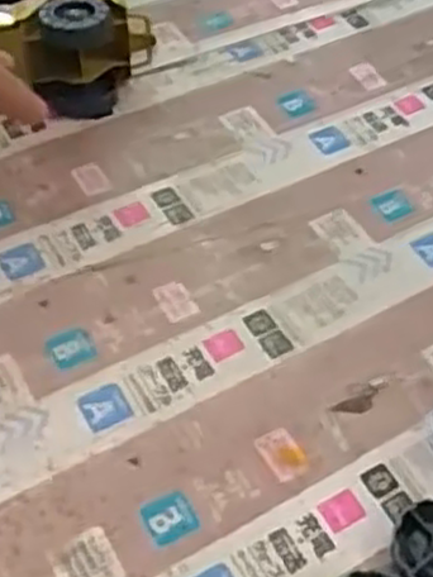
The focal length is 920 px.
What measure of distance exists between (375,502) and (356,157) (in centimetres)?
21.6

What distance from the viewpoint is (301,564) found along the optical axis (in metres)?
0.375

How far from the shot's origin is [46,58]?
1.753 feet

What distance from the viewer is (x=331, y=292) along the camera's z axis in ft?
1.525

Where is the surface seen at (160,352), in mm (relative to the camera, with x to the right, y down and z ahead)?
(-26, 29, 437)

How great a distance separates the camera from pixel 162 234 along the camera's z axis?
19.07 inches

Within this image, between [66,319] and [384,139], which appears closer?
[66,319]

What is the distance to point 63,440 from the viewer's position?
1.334 ft

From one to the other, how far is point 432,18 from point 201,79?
6.81 inches

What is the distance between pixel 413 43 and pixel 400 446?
30.2cm

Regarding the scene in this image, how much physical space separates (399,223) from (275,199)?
0.228 ft

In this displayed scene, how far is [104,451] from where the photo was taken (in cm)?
40.5

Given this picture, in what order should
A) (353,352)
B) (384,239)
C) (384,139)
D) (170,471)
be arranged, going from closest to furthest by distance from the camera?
(170,471) → (353,352) → (384,239) → (384,139)

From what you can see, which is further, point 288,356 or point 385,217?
point 385,217

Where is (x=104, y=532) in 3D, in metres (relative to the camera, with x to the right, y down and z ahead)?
(-0.044, 0.097, 0.381)

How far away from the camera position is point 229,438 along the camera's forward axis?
16.12 inches

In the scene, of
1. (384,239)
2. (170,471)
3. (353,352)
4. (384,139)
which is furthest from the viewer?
(384,139)

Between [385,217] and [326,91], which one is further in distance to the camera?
[326,91]

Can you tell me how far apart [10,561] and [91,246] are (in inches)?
6.60

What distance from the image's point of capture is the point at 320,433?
0.412 m

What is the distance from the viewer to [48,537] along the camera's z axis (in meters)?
0.379

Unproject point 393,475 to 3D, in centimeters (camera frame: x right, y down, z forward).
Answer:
(7.6, 8.0, 39.9)

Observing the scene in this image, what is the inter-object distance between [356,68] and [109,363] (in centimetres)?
26.8
